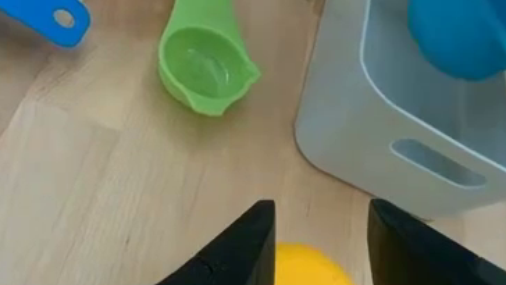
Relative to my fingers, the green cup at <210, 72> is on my left.
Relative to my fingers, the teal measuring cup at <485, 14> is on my right.
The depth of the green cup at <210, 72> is 266 millimeters.
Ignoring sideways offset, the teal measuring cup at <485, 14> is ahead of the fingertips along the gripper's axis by 163 millimeters.
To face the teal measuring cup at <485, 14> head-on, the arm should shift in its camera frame up.
